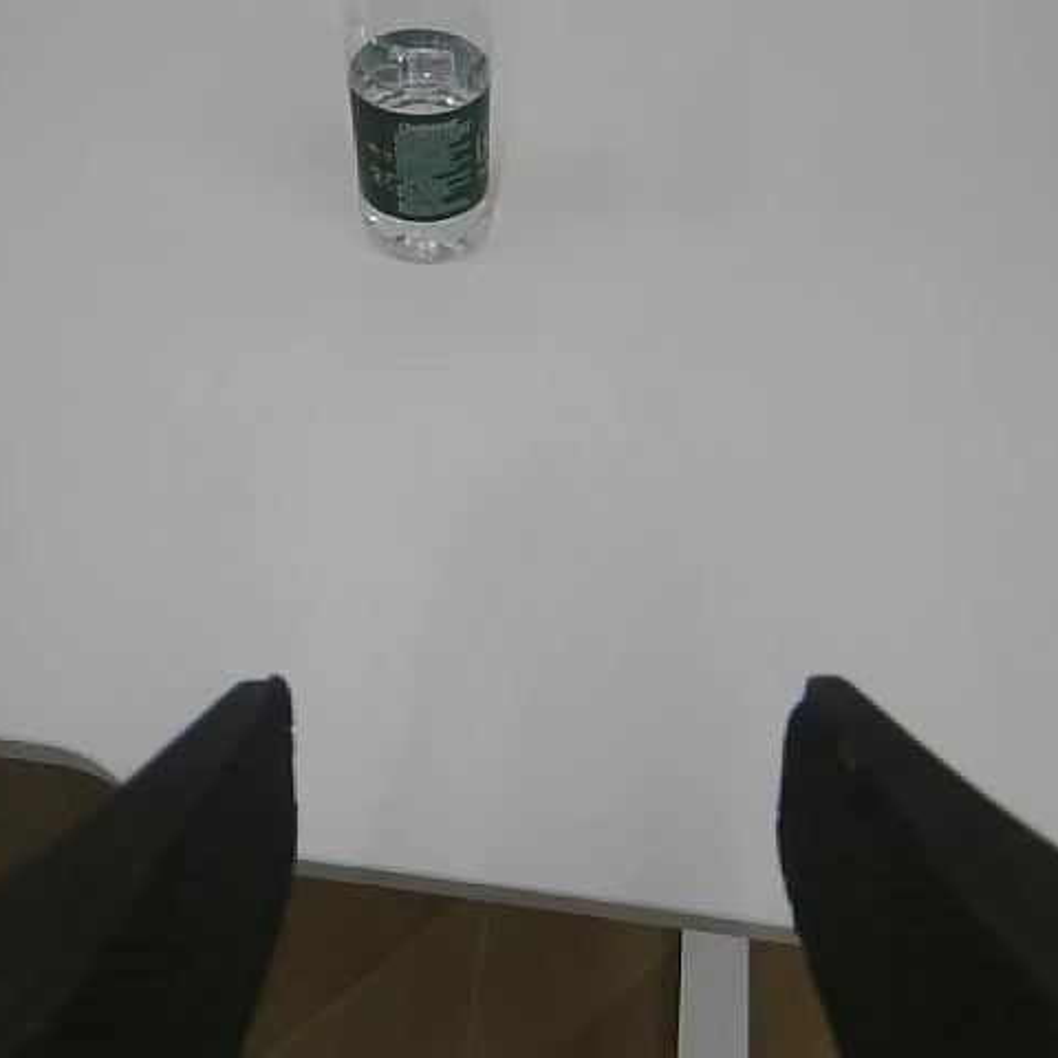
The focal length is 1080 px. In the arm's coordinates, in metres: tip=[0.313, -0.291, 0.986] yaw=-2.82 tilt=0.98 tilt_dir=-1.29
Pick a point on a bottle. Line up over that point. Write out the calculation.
Bottle: at (422, 135)
Where the gripper would land: (472, 990)
Error right in the image: about -0.025 m
Error up in the image: about 0.309 m
Image right, in the arm's axes = (cos(yaw), sin(yaw)) = (cos(-2.82), sin(-2.82)) = (-0.949, -0.316)
Image up, in the arm's axes = (-sin(yaw), cos(yaw)) = (0.316, -0.949)
Move = error right * image right + error up * image up = -0.025 * (-0.949, -0.316) + 0.309 * (0.316, -0.949) = (0.121, -0.285) m
Target = tip + move = (0.313, -0.291) + (0.121, -0.285) = (0.434, -0.576) m
Length of the move = sqrt(0.121^2 + (-0.285)^2) = 0.310 m
Already lined up (within 0.02 m)? 0.310 >= 0.02, so no
